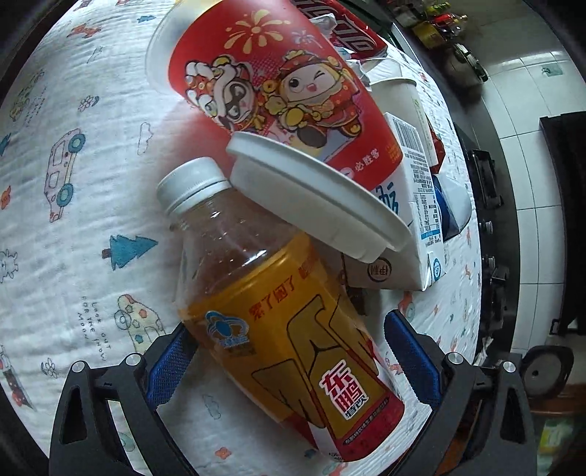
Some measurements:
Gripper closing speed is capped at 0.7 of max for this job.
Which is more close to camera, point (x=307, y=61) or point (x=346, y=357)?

point (x=307, y=61)

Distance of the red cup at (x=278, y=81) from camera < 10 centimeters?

yes

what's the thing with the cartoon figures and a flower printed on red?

It's a red paper cup.

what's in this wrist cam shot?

A gripper with black and blue fingers is at a bottle with an orange label, on a white patterned tablecloth with a red paper cup, a carton and other items, and what looks like a stove along the edge.

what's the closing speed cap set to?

It's capped at 0.7 of max.

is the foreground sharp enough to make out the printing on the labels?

Yes, the foreground is in good focus and the large printing on the labels is clear.

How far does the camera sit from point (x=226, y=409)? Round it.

~13 centimeters

